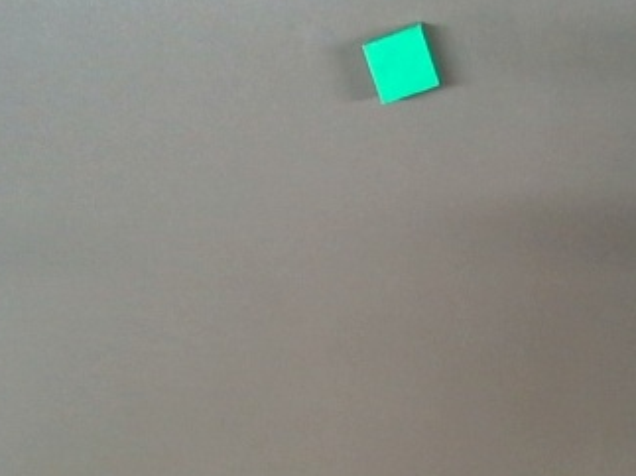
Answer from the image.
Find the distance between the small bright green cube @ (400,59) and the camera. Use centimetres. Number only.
43.0
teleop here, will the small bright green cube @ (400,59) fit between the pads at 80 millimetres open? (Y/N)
Y
